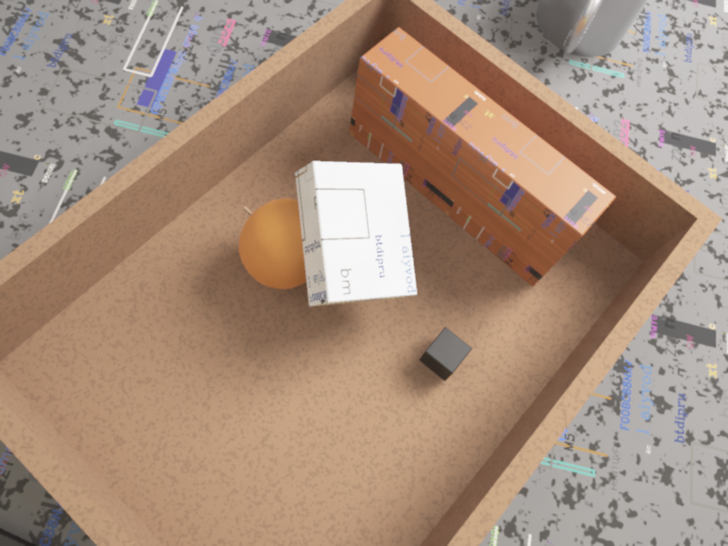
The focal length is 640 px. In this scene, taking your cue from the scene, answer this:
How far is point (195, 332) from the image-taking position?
1.421 feet

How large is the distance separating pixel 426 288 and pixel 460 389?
7.6cm

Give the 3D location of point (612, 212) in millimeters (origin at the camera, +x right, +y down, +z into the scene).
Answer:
(187, -45, 478)

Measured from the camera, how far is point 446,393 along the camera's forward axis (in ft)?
1.430

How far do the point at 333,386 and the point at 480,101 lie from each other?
0.214 m

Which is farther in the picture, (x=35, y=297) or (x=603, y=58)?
(x=603, y=58)

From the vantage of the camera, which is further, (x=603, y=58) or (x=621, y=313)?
(x=603, y=58)

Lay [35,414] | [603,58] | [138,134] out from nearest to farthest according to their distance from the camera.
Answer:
[35,414]
[138,134]
[603,58]

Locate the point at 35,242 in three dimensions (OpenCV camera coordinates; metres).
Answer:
(-0.191, -0.018, 0.370)

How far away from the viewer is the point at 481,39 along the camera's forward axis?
466 millimetres

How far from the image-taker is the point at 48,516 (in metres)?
0.384

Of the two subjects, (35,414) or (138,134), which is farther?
(138,134)

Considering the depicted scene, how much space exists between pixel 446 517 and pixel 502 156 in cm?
22.9

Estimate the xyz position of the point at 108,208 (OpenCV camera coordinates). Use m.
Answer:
(-0.156, -0.039, 0.390)

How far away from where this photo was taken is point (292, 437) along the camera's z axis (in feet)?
1.358

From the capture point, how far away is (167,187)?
0.426 metres

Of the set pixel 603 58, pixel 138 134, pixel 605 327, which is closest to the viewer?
pixel 605 327

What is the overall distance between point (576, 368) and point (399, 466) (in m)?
0.129

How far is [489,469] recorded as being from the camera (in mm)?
392

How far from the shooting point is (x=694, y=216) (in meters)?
0.427

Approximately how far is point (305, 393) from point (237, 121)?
0.191 meters

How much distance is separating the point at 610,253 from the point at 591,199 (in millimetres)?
104

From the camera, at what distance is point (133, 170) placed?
1.295ft
